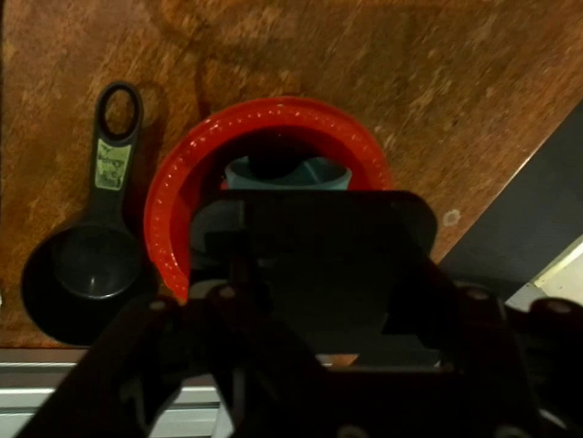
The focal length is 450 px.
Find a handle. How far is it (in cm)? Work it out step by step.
Pixel: (110, 156)
Edges: (92, 151), (132, 155)
Span in the image = sqrt((132 - 92)**2 + (155 - 151)**2) = 40 px
Actual span ~ 2.1 cm
Distance from the camera = focal length * actual span / span in the image = 450 * 2.1 / 40 = 23.6 cm
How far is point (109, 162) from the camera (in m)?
0.236
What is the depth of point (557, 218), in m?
1.441
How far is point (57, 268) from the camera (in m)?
0.298
